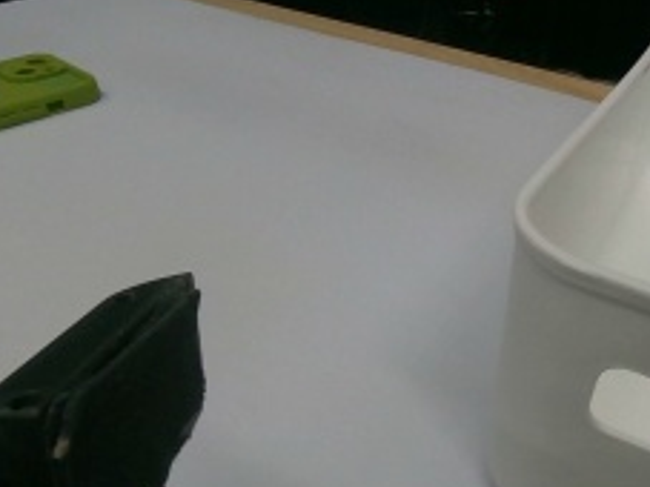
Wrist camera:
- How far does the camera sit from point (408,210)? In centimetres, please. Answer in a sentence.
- That's 30.7 cm.
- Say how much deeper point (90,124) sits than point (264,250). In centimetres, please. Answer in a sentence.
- Point (90,124) is 11.0 cm farther back.
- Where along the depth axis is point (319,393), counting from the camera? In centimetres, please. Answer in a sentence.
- It's roughly 21.3 cm from the lens.
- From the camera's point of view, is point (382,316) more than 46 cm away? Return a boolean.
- false
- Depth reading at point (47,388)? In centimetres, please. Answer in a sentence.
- Point (47,388) sits about 6.4 cm away.
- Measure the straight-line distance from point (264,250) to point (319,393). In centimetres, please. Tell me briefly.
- Close to 8.8 cm.
